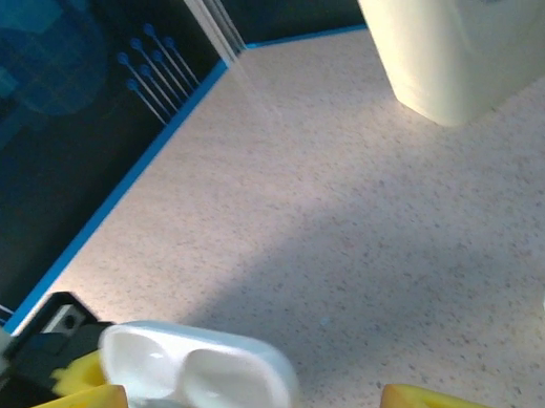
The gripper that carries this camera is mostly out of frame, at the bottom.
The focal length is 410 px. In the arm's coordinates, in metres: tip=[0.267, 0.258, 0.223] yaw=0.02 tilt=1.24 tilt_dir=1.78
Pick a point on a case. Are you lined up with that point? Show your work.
Case: pixel (200, 392)
Where the gripper would land if lowered vertically: (253, 406)
Gap right in the picture ≈ -0.011 m
Gap up in the picture ≈ 0.003 m
Picture right, in the arm's axes = (cos(yaw), sin(yaw)) = (cos(0.02), sin(0.02)) = (1.000, 0.020)
Picture up, in the arm's axes = (-sin(yaw), cos(yaw)) = (-0.020, 1.000)
Move = gap right · picture right + gap up · picture up = -0.011 · (1.000, 0.020) + 0.003 · (-0.020, 1.000) = (-0.011, 0.003) m
New position = tip + move = (0.267, 0.258) + (-0.011, 0.003) = (0.256, 0.261) m
Length of the move = √((-0.011)² + 0.003²) = 0.011 m
Lined up (within 0.02 m)? 0.011 < 0.02, so yes
